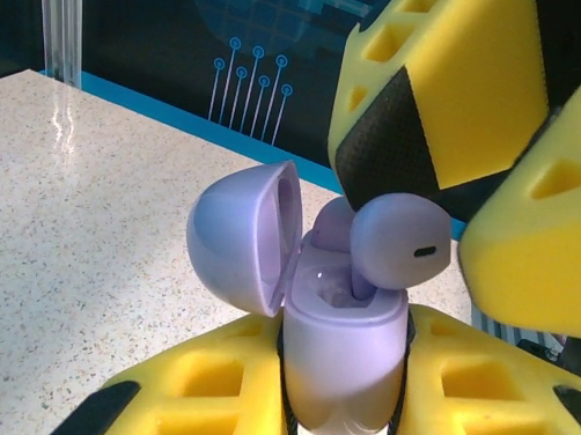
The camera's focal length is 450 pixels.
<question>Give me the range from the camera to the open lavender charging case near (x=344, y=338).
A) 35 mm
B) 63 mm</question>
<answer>B</answer>
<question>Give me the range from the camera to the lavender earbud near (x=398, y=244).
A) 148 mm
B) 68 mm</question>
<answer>B</answer>
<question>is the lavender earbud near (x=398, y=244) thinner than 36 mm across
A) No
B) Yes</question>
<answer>B</answer>
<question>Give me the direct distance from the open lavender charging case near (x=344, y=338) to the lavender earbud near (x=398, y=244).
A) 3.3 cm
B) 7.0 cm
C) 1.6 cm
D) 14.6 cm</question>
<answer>C</answer>
